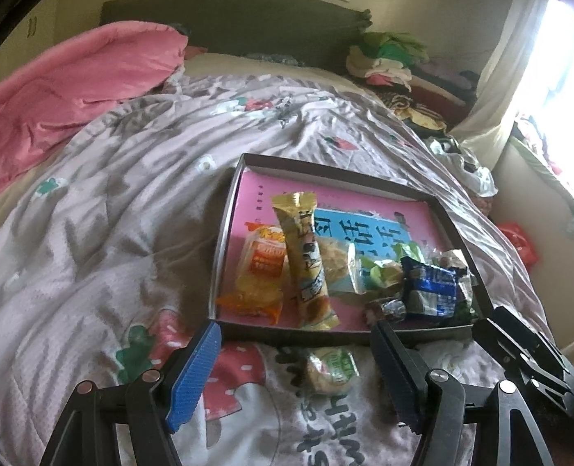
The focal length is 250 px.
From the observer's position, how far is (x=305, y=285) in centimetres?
18.4

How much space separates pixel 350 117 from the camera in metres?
0.674

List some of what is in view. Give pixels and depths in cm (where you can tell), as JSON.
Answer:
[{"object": "shallow grey box", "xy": [225, 239]}, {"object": "rumpled strawberry-print quilt", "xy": [97, 223], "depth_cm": 21.1}, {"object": "long yellow bar", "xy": [307, 264], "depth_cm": 18.0}, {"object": "pink duvet", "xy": [57, 96]}, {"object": "blue packet", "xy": [430, 288], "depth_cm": 20.5}, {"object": "orange packet", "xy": [258, 276], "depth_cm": 19.3}]

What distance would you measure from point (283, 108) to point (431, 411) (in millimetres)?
616

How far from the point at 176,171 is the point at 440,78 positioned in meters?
1.888

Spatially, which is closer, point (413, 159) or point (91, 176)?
point (91, 176)

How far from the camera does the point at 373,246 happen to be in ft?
0.914

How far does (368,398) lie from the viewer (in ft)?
0.534

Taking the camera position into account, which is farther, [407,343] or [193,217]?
[193,217]

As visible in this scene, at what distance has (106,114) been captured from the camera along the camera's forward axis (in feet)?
1.224

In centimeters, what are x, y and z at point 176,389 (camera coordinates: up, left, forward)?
(-4.9, 3.6, 6.3)

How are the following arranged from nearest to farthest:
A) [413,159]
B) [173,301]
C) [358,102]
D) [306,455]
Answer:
[306,455]
[173,301]
[413,159]
[358,102]

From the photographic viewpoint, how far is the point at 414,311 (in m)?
0.199

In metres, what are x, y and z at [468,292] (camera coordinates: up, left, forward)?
(-0.061, -0.198, 0.219)

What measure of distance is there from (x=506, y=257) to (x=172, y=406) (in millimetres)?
507

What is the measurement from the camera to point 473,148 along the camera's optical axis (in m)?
1.300

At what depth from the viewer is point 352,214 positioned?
0.313 m

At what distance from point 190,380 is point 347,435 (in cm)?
14.3
